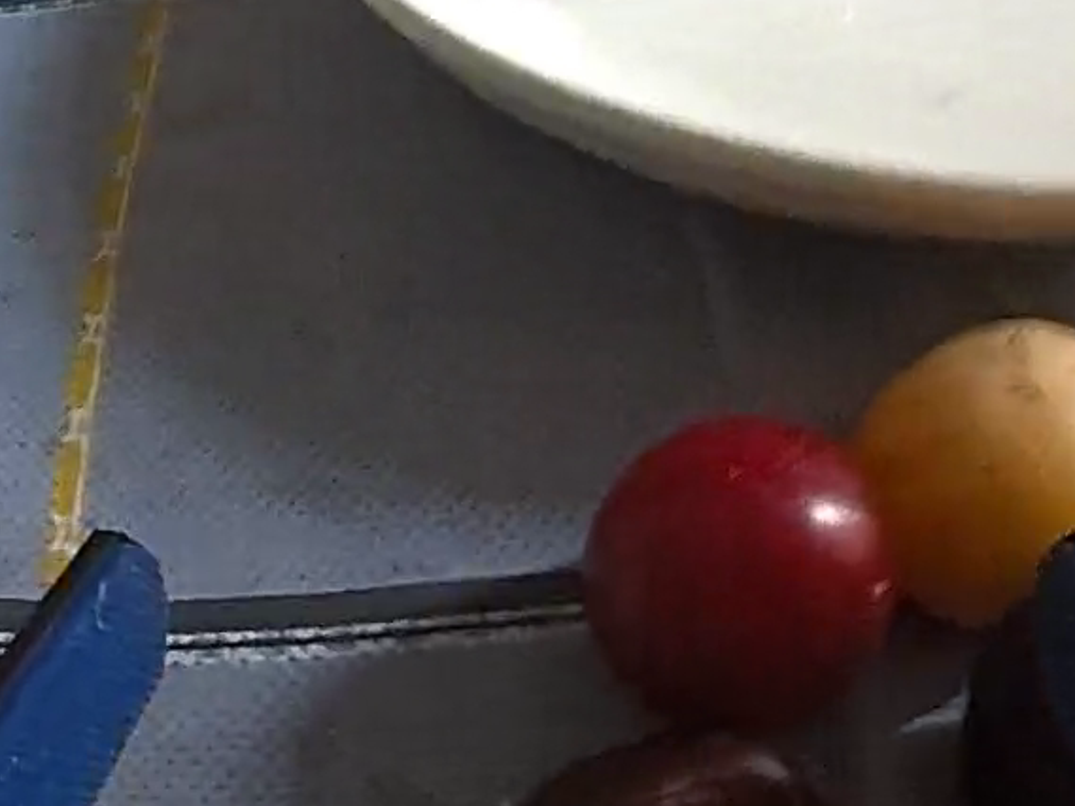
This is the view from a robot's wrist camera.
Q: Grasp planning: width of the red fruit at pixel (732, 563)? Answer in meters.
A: 0.035 m or so.
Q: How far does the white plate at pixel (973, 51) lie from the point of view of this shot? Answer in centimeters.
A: That's 23.2 cm.
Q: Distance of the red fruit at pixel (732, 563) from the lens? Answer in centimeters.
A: 12.4 cm, roughly.
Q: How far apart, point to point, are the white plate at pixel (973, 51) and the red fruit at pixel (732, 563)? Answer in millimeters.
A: About 146 mm apart.
